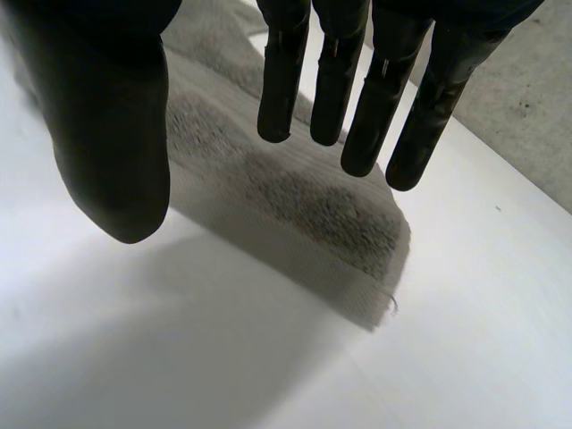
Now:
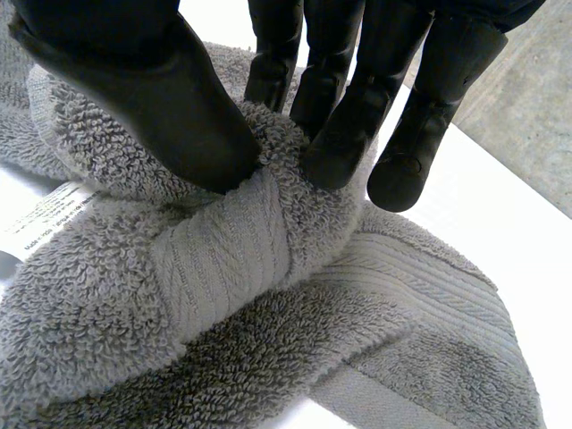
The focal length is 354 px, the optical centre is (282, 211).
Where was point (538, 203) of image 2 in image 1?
[472, 142]
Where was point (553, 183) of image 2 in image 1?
[486, 123]
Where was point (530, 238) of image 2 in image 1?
[461, 172]
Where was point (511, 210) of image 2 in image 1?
[445, 147]
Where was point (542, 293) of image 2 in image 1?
[467, 220]
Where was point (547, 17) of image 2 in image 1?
out of view
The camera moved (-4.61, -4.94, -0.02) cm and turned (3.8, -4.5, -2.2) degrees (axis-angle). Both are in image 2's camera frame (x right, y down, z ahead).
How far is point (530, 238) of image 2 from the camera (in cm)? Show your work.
Match in image 1: (461, 172)
Lens distortion: small
With the camera's turn undone = (461, 172) rotated by (-3.8, 4.5, 2.2) degrees = (497, 202)
Shift in y = 202 - 238 = -36 px
Pixels from centre = 202 - 211 = -9 px
Depth = (focal length * move down - pixels from centre * move ahead) / shift = (354 * (-4.94) - (-9) * (-0.02)) / (-36) = (-1748.76 - 0.18) / (-36) = -1748.94 / (-36) = 48.6 cm
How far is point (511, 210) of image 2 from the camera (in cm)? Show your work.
Match in image 1: (445, 147)
Lens distortion: small
With the camera's turn undone = (445, 147) rotated by (-3.8, 4.5, 2.2) degrees = (480, 176)
Shift in y = 176 - 210 = -34 px
Pixels from centre = 176 - 211 = -35 px
Depth = (focal length * move down - pixels from centre * move ahead) / shift = (354 * (-4.94) - (-35) * (-0.02)) / (-34) = (-1748.76 - 0.7) / (-34) = -1749.46 / (-34) = 51.5 cm
